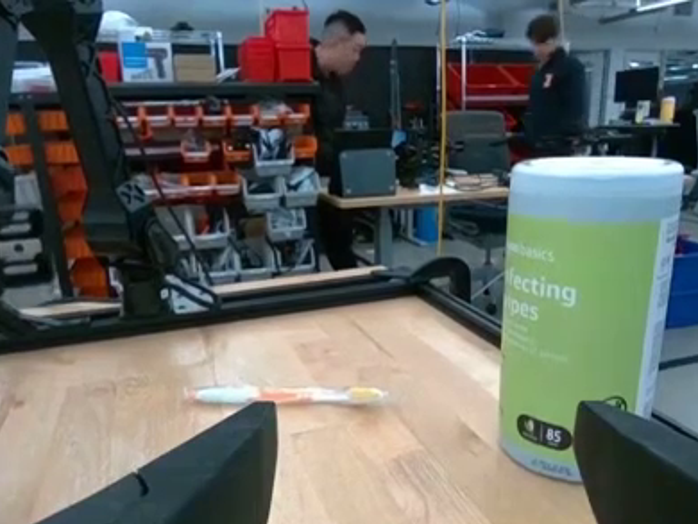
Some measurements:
### Would the gripper have to move left or right to meet the green-and-white wipes canister seen at <595, 204>?
right

### How much farther forward along the tool axis is the green-and-white wipes canister seen at <595, 204> than the fingertips? Spell it out.
ten inches

